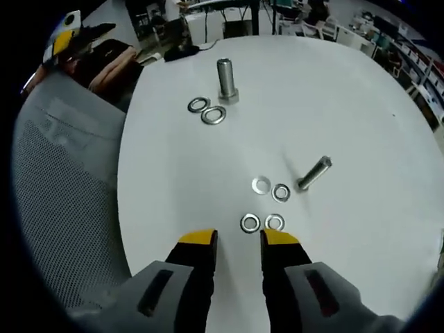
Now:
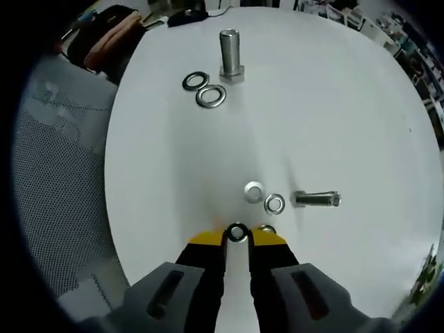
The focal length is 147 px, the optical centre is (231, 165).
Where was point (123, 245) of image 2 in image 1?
[136, 256]
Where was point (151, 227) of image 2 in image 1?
[167, 231]
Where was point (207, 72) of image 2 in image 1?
[207, 97]
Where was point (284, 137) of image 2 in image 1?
[278, 139]
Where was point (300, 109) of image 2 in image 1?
[288, 116]
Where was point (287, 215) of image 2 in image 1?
[293, 201]
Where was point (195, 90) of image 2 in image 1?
[199, 112]
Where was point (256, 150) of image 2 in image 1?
[257, 152]
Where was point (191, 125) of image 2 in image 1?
[199, 139]
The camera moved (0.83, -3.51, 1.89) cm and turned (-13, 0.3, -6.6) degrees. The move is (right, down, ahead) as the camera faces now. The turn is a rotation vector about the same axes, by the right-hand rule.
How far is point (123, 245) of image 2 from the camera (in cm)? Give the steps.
Same point in image 1: (136, 256)
Lens distortion: too large to triangulate
Depth: about 12.6 cm
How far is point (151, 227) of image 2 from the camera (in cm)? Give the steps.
Same point in image 1: (167, 231)
Lens distortion: too large to triangulate
Depth: about 13.0 cm
